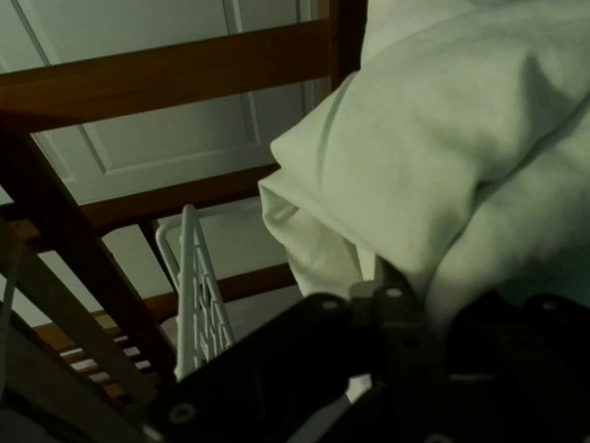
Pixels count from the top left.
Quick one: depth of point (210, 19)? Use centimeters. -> About 112.4 cm.
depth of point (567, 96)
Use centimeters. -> About 13.1 cm.
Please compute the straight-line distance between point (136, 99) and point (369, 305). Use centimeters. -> About 68.6 cm.
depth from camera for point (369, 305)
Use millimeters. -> About 127 mm.
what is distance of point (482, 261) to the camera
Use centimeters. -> About 12.3 cm.
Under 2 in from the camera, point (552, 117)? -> No.
